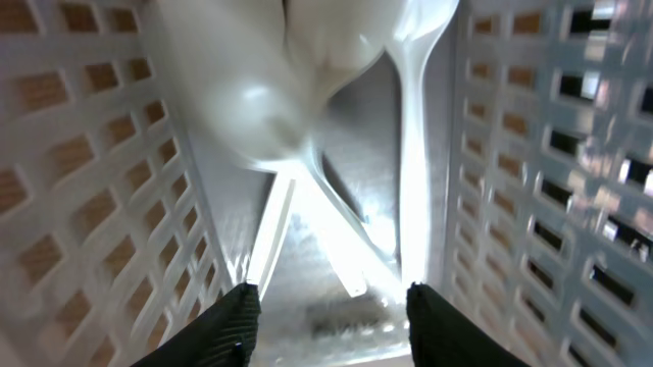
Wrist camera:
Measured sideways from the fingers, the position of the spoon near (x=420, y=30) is 0.033 m to the right.
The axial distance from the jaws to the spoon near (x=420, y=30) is 0.058 m.
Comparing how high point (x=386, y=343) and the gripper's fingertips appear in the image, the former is lower.
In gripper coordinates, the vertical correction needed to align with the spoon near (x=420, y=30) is 0.070 m up.
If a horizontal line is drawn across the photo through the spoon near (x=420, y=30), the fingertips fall below it.
